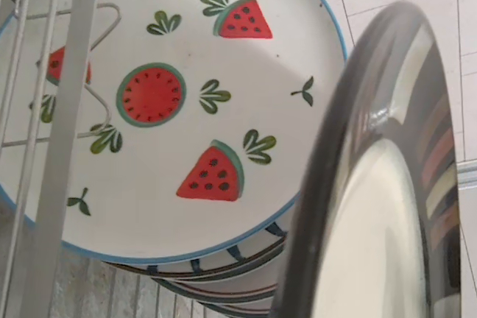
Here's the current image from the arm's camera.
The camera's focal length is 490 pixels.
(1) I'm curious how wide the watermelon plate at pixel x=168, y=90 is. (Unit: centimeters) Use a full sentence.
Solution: The width across the watermelon plate at pixel x=168, y=90 works out to 4.0 cm.
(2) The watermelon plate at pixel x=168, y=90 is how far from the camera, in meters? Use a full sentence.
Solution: The z-distance from the camera to the watermelon plate at pixel x=168, y=90 is 0.284 m.
